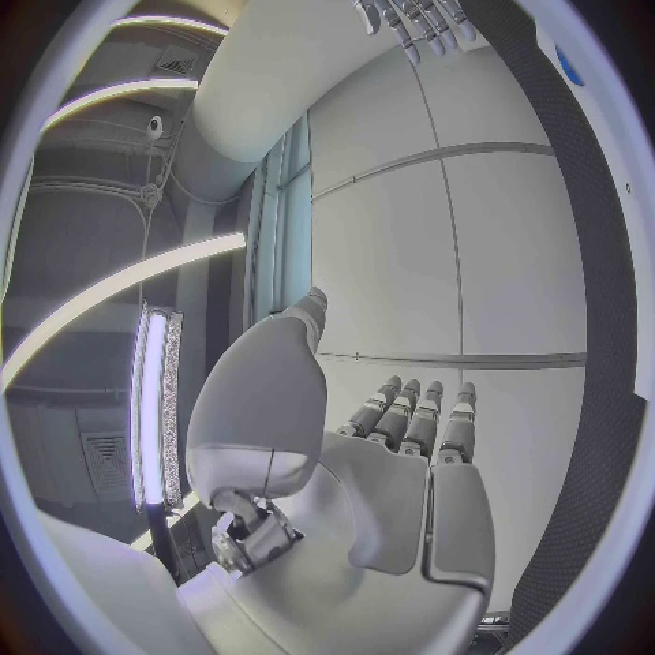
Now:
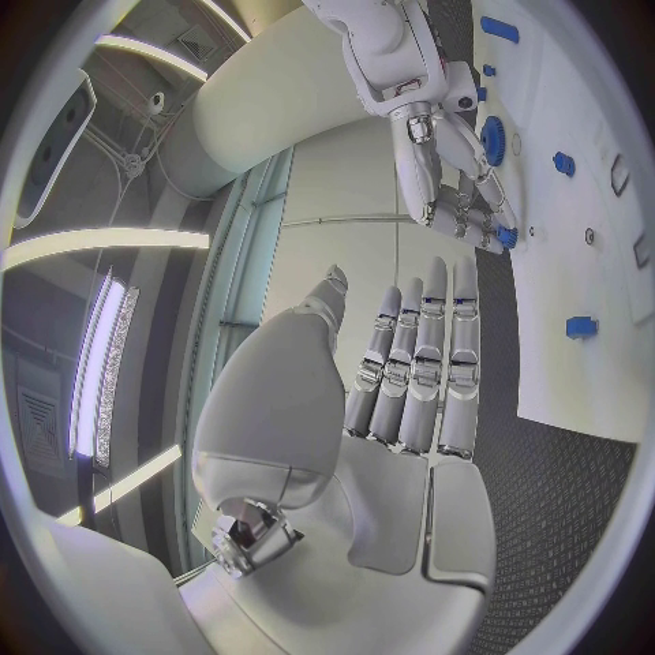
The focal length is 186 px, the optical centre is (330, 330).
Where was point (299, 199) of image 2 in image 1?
[326, 165]
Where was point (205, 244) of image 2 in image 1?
[241, 243]
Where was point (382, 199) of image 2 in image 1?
[419, 137]
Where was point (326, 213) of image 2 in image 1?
[359, 170]
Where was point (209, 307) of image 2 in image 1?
[256, 302]
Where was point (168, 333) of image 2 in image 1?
[221, 338]
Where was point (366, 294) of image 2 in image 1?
[421, 247]
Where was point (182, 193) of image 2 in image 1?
[205, 202]
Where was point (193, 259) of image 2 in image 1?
[232, 261]
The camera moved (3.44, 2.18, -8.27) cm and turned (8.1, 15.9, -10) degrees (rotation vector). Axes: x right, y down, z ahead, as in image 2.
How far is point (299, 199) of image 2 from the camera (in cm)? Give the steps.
Same point in image 1: (326, 165)
Lens distortion: too large to triangulate
Depth ≈ 118.2 cm
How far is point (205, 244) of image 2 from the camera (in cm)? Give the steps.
Same point in image 1: (241, 243)
Lens distortion: too large to triangulate
Depth ≈ 121.2 cm
